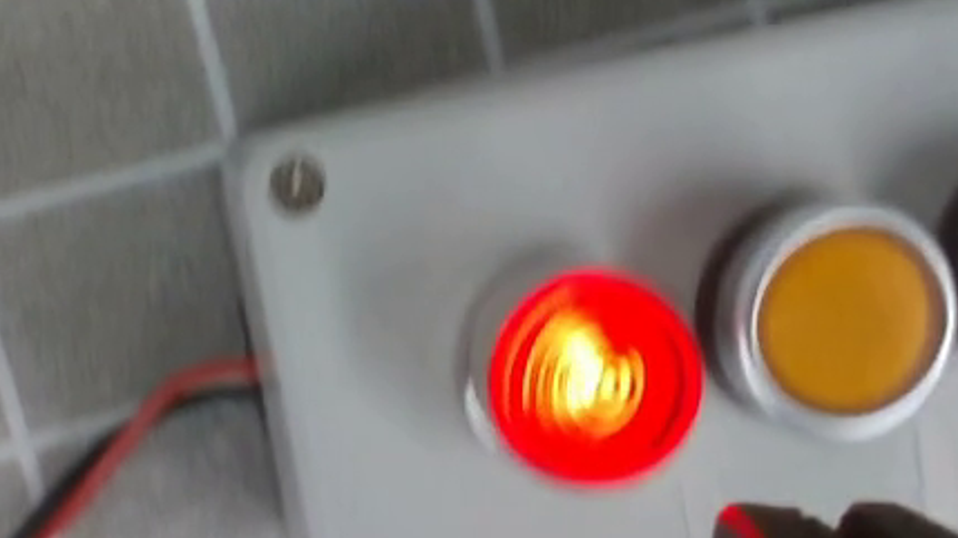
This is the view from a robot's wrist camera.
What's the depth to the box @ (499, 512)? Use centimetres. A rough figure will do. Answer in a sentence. The box @ (499, 512) lies at roughly 17 centimetres from the camera.
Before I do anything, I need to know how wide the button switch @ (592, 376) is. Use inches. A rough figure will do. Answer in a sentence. A grasp on the button switch @ (592, 376) requires a jaw opening of about 1 inch.
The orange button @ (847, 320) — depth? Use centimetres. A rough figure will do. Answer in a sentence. The orange button @ (847, 320) is at a depth of 16 centimetres.
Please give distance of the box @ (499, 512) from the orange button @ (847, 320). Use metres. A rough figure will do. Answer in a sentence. Going straight from the box @ (499, 512) to the orange button @ (847, 320) covers 0.05 metres.
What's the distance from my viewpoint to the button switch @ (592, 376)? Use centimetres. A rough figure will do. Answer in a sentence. The estimated depth of the button switch @ (592, 376) from the camera is 16 centimetres.
